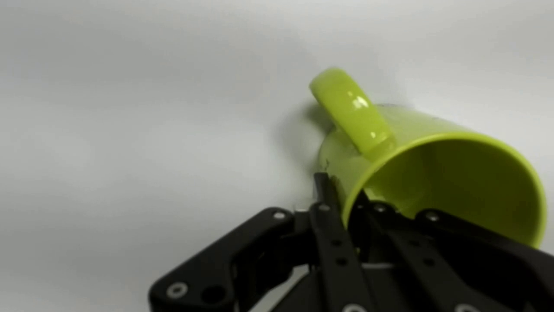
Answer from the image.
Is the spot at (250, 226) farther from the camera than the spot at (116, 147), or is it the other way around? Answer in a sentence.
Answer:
That's the spot at (116, 147).
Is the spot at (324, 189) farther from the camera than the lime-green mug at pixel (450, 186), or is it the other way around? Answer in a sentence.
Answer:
That's the lime-green mug at pixel (450, 186).
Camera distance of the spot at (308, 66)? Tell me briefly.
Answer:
Estimated at 20.6 centimetres.
